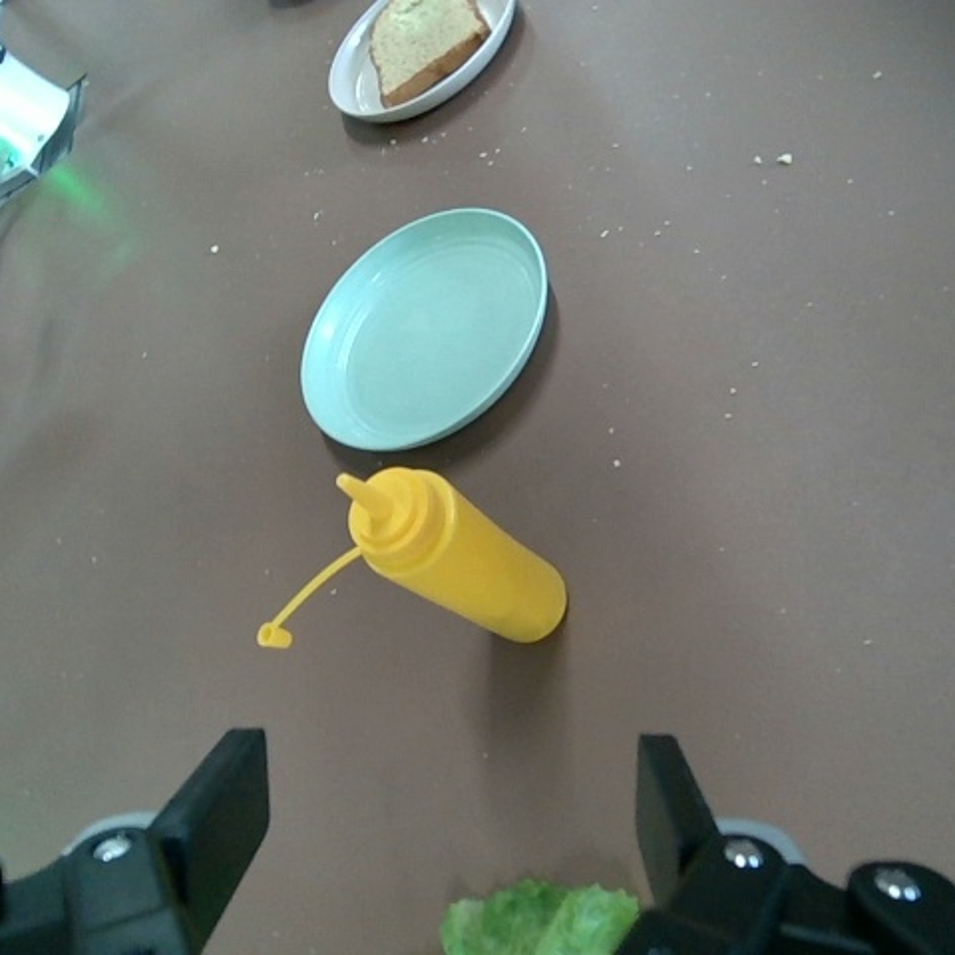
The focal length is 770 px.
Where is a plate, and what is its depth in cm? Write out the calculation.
Location: (430, 323)
Edges: (324, 432), (525, 231)
Size in pixels = √((525 − 324)² + (432 − 231)²) = 284 px
Real size ≈ 19.7 cm
Distance = focal length × real size ÷ size in pixels = 770 × 19.7 ÷ 284 = 53.4 cm
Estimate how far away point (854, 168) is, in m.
0.464
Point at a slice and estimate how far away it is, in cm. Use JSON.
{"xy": [420, 38], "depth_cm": 70.3}
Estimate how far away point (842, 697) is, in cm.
34.7
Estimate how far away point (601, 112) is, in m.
0.587
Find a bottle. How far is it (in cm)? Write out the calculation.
Location: (420, 536)
Edges: (415, 592), (480, 512)
Size in pixels = √((480 − 415)² + (592 − 512)²) = 103 px
Real size ≈ 4.5 cm
Distance = focal length × real size ÷ size in pixels = 770 × 4.5 ÷ 103 = 33.6 cm
